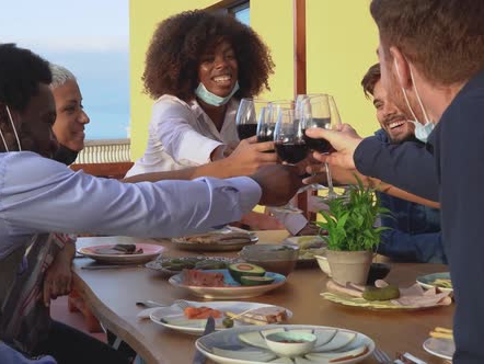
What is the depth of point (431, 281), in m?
2.201
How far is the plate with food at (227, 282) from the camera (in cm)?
219.9
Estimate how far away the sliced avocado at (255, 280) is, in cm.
218.0
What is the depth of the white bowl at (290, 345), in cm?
149.7
